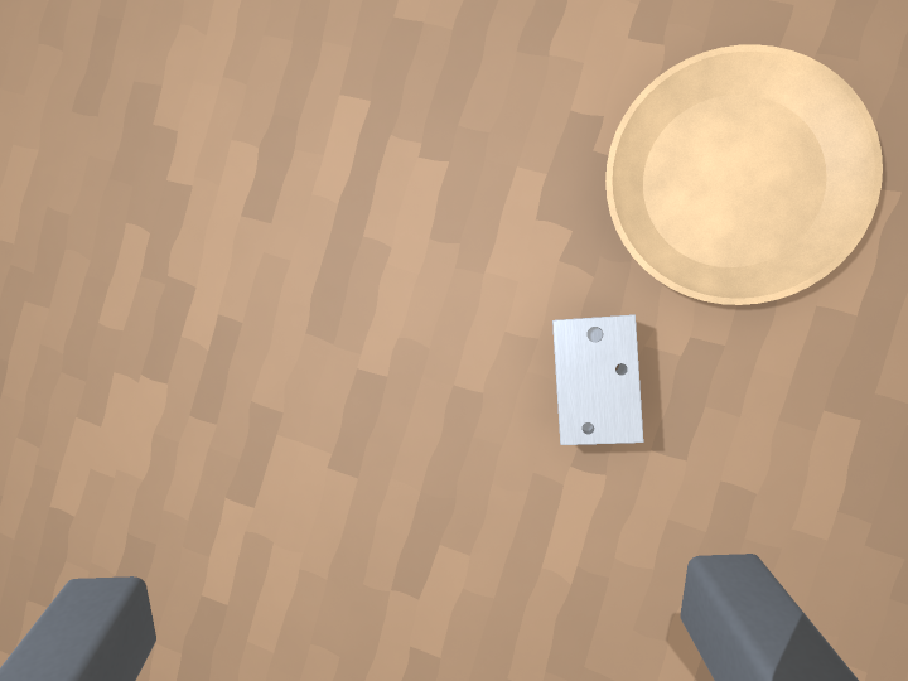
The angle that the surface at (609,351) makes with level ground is 0°.
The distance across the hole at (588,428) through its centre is 8 mm.
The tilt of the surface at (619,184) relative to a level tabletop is 38°.
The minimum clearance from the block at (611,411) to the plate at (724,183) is 30 mm.
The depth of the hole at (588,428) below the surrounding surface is 14 mm.
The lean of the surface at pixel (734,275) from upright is 58°.
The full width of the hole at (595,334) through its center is 10 mm.
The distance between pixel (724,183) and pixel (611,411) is 176 mm.
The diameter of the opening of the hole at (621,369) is 7 mm.
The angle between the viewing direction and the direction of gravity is 10°.
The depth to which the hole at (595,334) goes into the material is 8 mm.
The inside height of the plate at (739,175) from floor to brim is 15 mm.
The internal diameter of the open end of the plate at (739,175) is 159 mm.
